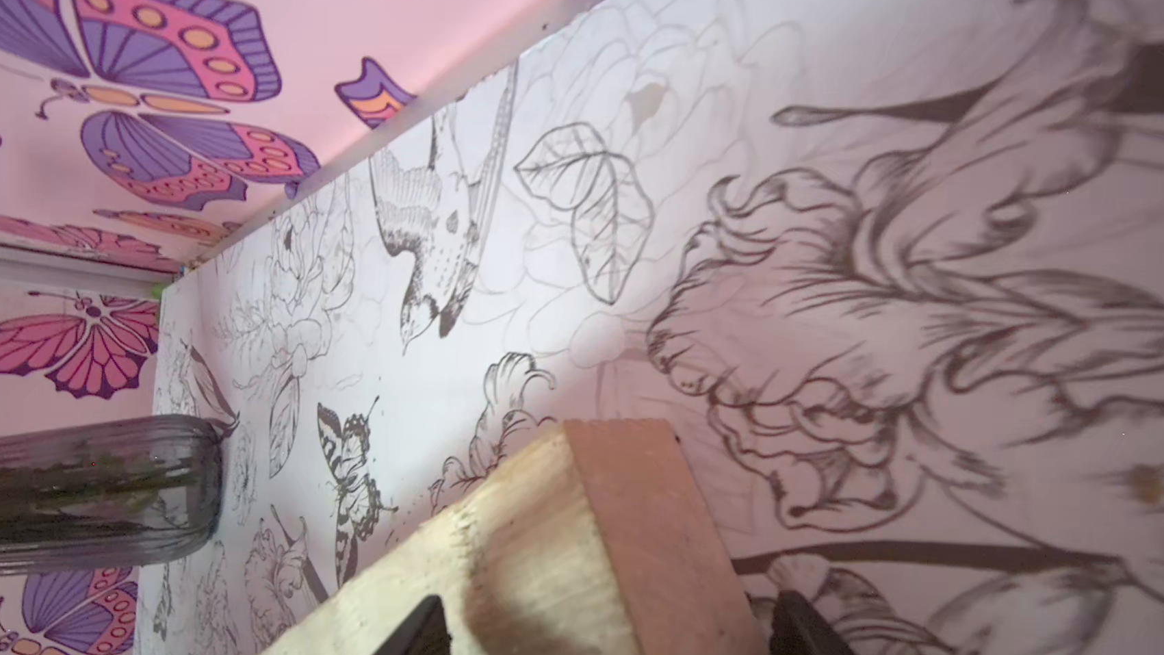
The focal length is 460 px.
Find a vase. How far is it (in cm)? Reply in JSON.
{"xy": [107, 495], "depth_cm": 30.5}
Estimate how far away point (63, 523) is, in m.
0.294
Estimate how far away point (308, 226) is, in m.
0.279
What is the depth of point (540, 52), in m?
0.159
